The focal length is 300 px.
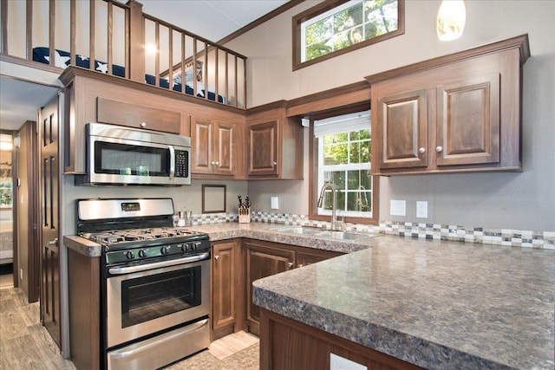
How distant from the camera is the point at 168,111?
9.08 ft

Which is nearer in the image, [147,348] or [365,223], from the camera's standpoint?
[147,348]

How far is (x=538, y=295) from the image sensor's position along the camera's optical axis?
96 centimetres

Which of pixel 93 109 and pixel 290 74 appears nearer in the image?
pixel 93 109

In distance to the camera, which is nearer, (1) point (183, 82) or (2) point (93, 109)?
(2) point (93, 109)

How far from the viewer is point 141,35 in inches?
104

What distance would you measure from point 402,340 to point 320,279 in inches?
17.1

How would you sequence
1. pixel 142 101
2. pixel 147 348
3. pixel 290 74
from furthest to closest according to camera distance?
pixel 290 74
pixel 142 101
pixel 147 348

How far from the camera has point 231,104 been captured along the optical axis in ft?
12.4

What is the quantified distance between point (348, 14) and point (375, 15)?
0.32 m

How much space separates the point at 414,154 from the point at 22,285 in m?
4.91

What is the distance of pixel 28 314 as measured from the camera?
3260mm

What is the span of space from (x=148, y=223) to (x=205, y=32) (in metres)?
2.58

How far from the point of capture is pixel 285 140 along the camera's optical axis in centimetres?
305

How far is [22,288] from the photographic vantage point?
4020 millimetres

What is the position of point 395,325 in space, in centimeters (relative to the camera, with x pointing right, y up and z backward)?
(28, -34, -72)

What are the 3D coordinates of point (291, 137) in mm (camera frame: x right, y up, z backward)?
(147, 491, -3115)

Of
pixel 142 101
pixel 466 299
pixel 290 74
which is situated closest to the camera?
pixel 466 299

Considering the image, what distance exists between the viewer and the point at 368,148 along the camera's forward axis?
9.14 feet

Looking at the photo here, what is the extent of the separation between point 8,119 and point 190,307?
308cm

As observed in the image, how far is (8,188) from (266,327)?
622 cm

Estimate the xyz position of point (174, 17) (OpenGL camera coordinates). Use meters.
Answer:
(-1.22, 1.99, -3.59)

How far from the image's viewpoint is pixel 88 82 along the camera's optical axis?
90.4 inches
